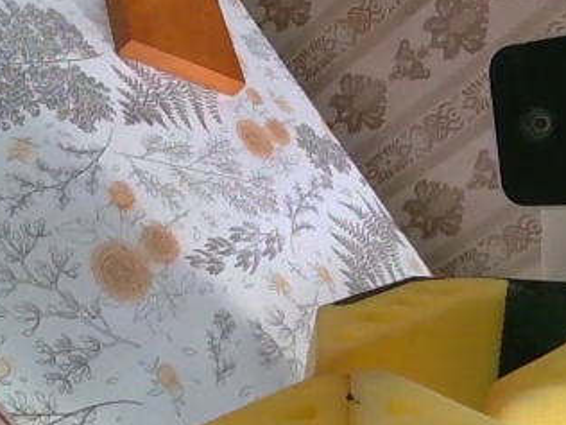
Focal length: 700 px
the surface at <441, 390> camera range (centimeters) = 12.9
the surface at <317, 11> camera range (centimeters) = 74.7
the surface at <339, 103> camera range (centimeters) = 76.2
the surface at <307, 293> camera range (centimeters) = 53.9
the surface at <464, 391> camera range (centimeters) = 13.6
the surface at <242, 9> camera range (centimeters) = 71.5
